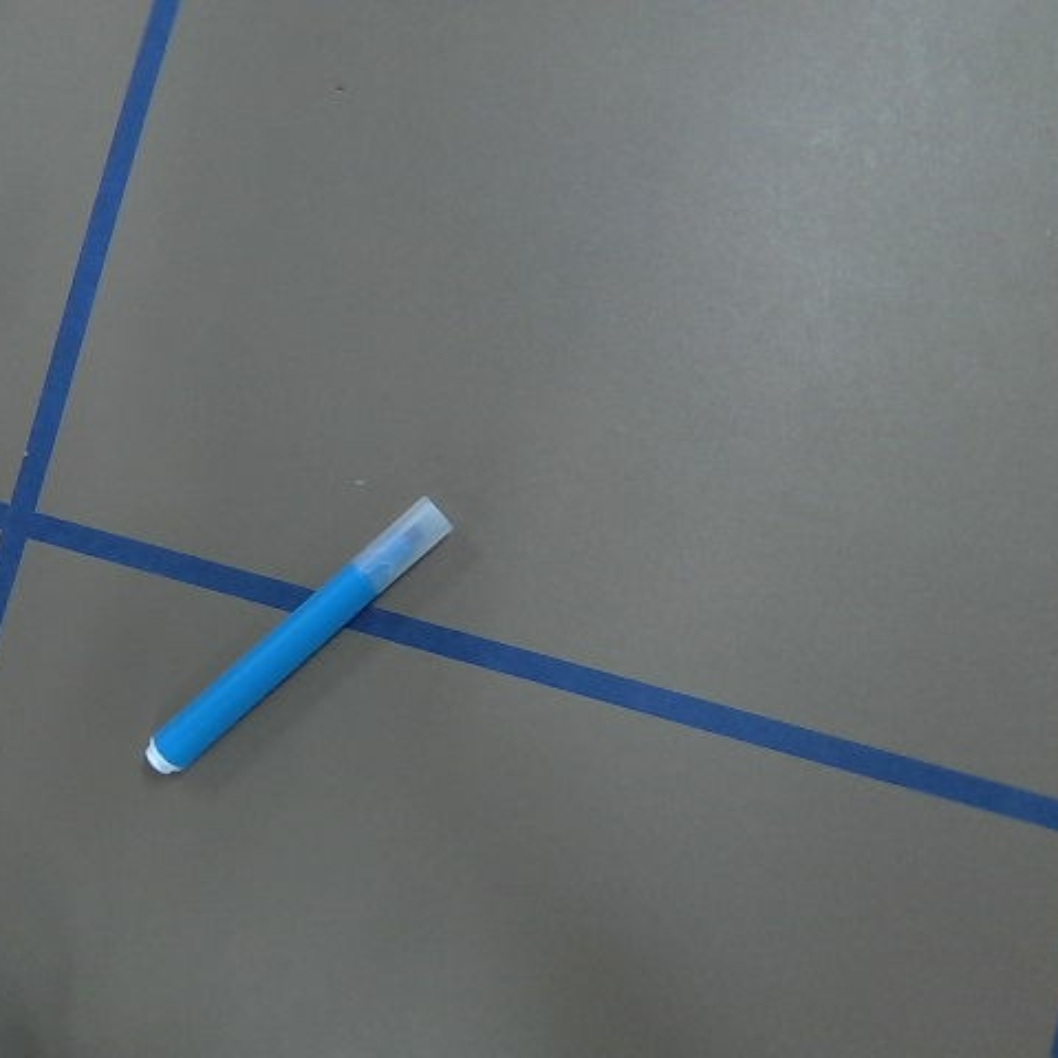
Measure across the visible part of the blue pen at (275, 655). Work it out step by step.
Real size ~ 13.1 cm
Edges: (153, 766), (437, 511)
Apparent size = sqrt((437 - 153)**2 + (766 - 511)**2) = 382 px
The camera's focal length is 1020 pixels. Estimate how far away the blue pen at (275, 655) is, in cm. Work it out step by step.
Depth = focal length * real size / apparent size = 1020 * 13.1 / 382 = 35.0 cm
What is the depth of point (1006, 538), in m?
0.342
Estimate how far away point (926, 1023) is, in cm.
33.2
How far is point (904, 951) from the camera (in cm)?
33.4
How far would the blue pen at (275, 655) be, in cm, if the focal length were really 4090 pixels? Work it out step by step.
Depth = focal length * real size / apparent size = 4090 * 13.1 / 382 = 140.3 cm
